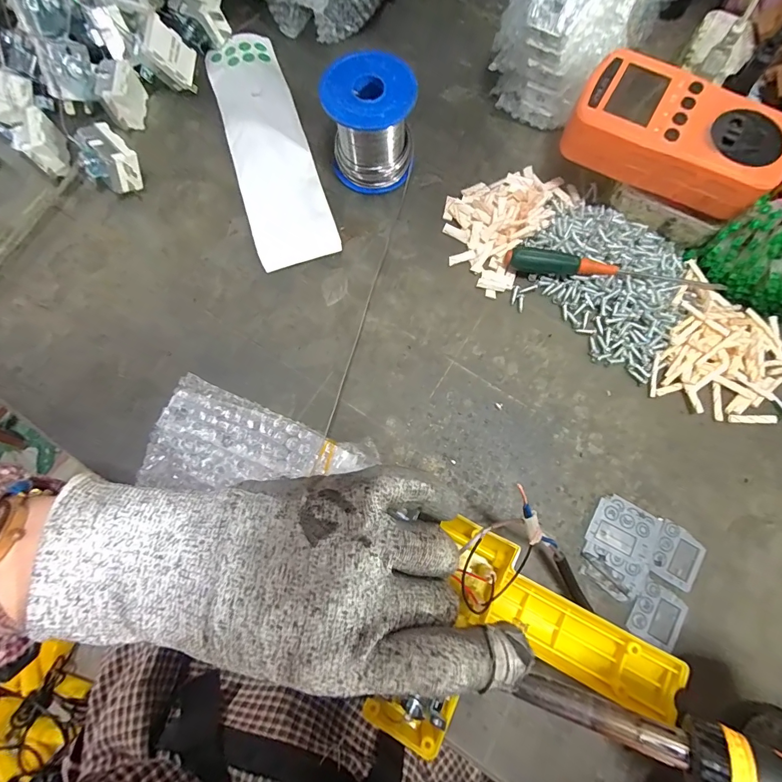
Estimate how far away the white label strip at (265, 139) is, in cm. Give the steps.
Opposite edges: (229, 38), (304, 262)
Actual size ≈ 19.0 cm
Apparent size = √((304 - 229)² + (262 - 38)²) = 236 px
Focal length ≈ 390 px
Depth = focal length × actual size / apparent size = 390 × 19.0 / 236 = 31.4 cm
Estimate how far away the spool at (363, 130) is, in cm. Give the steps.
Opposite edges: (367, 50), (367, 193)
Actual size ≈ 10.5 cm
Apparent size = 193 - 50 = 143 px
Depth = focal length × actual size / apparent size = 390 × 10.5 / 143 = 28.6 cm
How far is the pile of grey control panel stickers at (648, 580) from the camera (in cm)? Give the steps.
Opposite edges: (584, 536), (692, 588)
Actual size ≈ 7.5 cm
Apparent size = √((692 - 584)² + (588 - 536)²) = 120 px
Depth = focal length × actual size / apparent size = 390 × 7.5 / 120 = 24.4 cm
